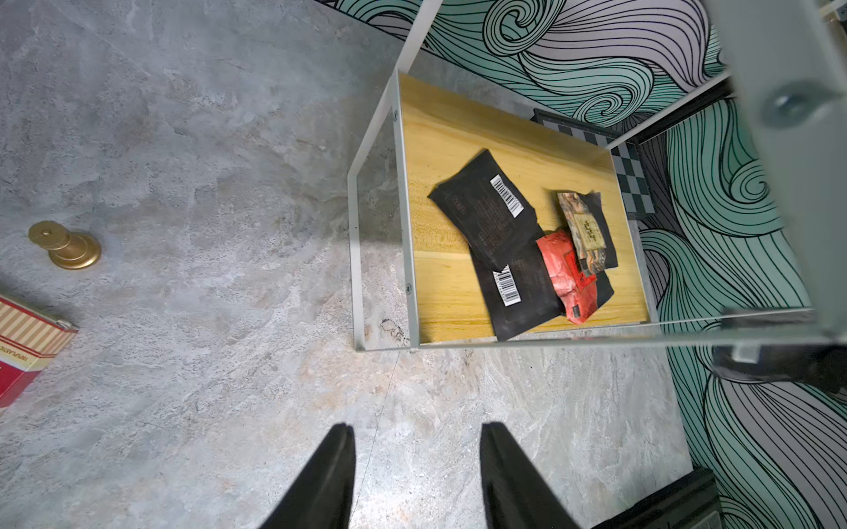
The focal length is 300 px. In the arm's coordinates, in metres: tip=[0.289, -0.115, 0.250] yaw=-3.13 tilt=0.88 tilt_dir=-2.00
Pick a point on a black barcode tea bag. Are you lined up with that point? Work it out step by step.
Black barcode tea bag: pixel (481, 201)
Going straight down, the gripper lands at: (309, 391)
Error right in the picture ≈ 0.091 m
Error up in the picture ≈ 0.138 m
Picture right, in the arm's axes = (cos(yaw), sin(yaw)) = (cos(-3.13), sin(-3.13)) = (-1.000, -0.012)
Picture up, in the arm's axes = (-sin(yaw), cos(yaw)) = (0.012, -1.000)
Move = error right × picture right + error up × picture up = 0.091 × (-1.000, -0.012) + 0.138 × (0.012, -1.000) = (-0.089, -0.139) m
Goal = tip + move = (0.289, -0.115) + (-0.089, -0.139) = (0.200, -0.254) m
Length of the move = √((-0.089)² + (-0.139)²) = 0.165 m
Lined up (within 0.02 m)? 0.165 ≥ 0.02, so no
